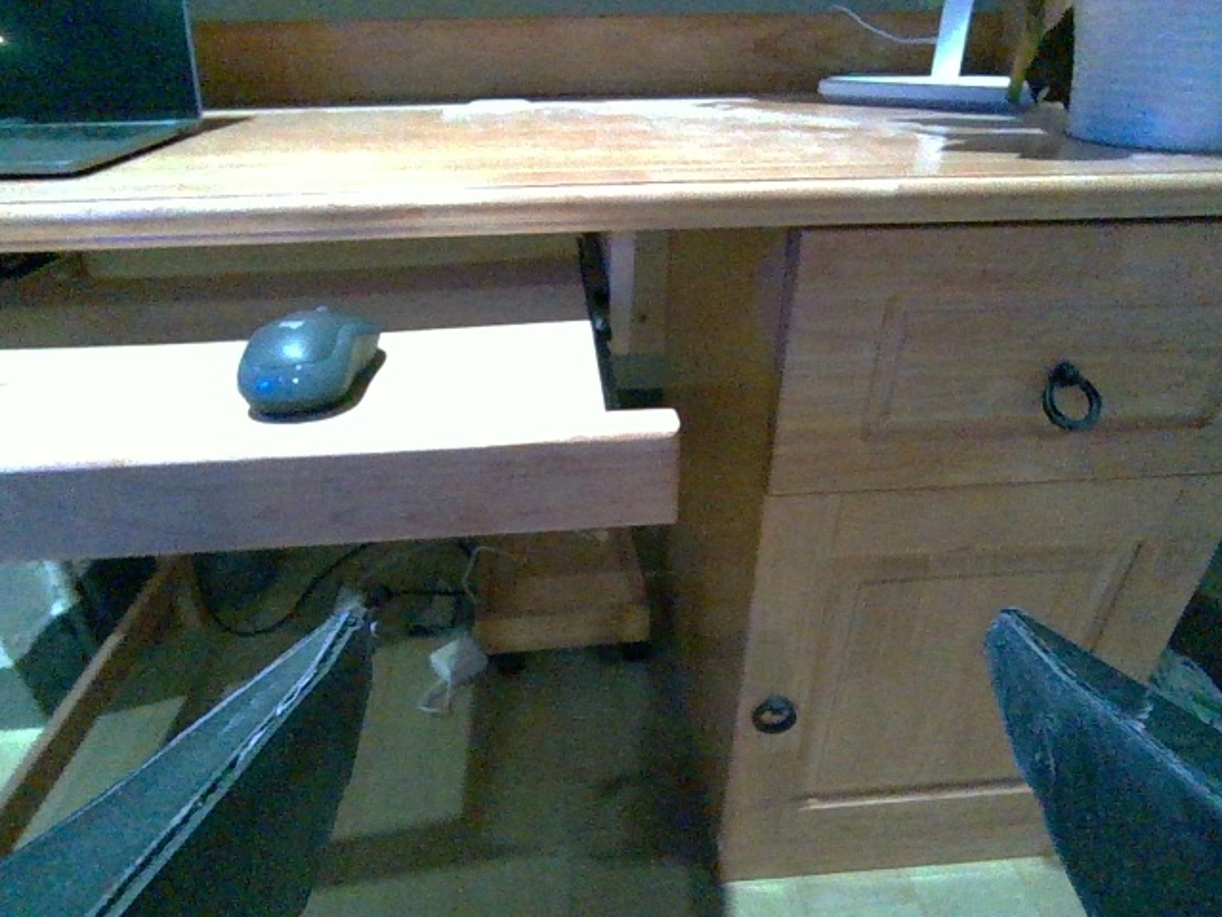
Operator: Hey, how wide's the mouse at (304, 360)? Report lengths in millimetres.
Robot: 60 millimetres
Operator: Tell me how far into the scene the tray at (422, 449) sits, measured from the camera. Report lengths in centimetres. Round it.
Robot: 31 centimetres
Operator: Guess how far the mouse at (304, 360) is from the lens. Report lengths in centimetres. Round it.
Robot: 35 centimetres
